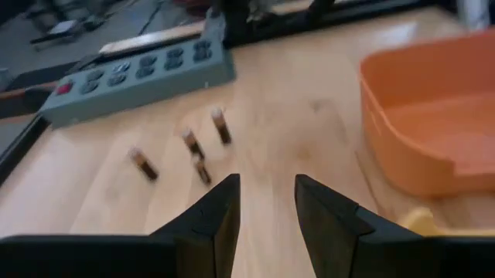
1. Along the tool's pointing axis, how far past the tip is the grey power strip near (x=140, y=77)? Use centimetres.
around 34.0 centimetres
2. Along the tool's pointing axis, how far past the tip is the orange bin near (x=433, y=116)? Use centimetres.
around 18.3 centimetres
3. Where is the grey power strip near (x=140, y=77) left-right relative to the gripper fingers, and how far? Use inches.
7.8 inches left
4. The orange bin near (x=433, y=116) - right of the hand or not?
yep
